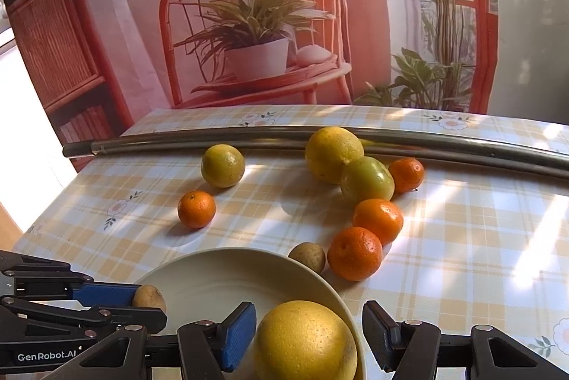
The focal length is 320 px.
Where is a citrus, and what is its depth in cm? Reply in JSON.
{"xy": [305, 347], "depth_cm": 14.5}
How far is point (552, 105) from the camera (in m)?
1.03
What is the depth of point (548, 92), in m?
1.01
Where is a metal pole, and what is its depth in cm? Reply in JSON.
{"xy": [453, 146], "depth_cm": 30.2}
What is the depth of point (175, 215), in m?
0.33
